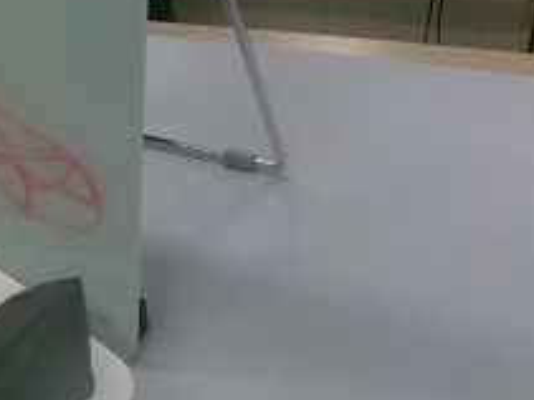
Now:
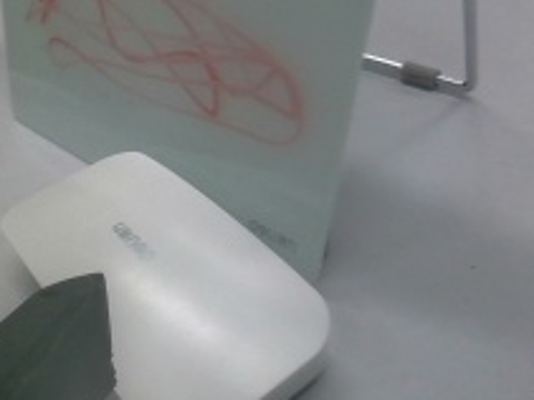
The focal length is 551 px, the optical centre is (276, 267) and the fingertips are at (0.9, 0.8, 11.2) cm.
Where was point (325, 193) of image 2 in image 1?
[130, 270]
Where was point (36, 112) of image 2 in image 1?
out of view
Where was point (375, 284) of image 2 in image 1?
[194, 350]
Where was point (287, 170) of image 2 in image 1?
[95, 253]
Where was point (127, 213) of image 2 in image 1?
out of view
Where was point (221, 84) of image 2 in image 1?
[31, 181]
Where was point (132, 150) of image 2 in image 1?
out of view
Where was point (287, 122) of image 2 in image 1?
[89, 210]
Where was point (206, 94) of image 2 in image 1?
[18, 191]
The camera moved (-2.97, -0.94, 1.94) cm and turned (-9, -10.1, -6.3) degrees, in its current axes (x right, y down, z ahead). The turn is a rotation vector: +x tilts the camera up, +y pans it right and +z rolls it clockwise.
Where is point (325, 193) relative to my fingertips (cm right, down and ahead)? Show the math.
Match in image 1: (130, 270)
Lens distortion: small
With the camera's turn undone = (130, 270) rotated by (9, 10.1, 6.3) degrees = (234, 173)
Disparity in x = 234 - 325 = -91 px
Pixels from centre = 234 - 276 = -42 px
Depth = (focal length * move right - pixels from centre * move ahead) / disparity = (551 * (-2.97) - (-42) * 1.94) / (-91) = (-1636.47 - (-81.48)) / (-91) = -1554.99 / (-91) = 17.1 cm
Right of the camera = (x - centre x) * depth / focal length = (325 - 276) * 17.1 / 551 = 1.5 cm
Down from the camera = (y - centre y) * depth / focal length = (193 - 267) * 17.1 / 551 = -2.3 cm
From the fingertips = (right, down, depth) - fingertips = (1.5, -2.3, 17.1) - (0.9, 0.8, 11.2) = (0.6, -3.1, 5.9) cm
Between the fingers? no
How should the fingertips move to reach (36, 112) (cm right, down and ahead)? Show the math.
Match in image 1: out of view, so can't triangulate
Estimated depth: about 28.0 cm
Right of the camera = (x - centre x) * depth / focal length = (36 - 276) * 28.0 / 551 = -12.2 cm
Down from the camera = (y - centre y) * depth / focal length = (112 - 267) * 28.0 / 551 = -7.9 cm
From the fingertips = (right, down, depth) - fingertips = (-12.2, -7.9, 28.0) - (0.9, 0.8, 11.2) = (-13.1, -8.7, 16.8) cm
Between the fingers? no
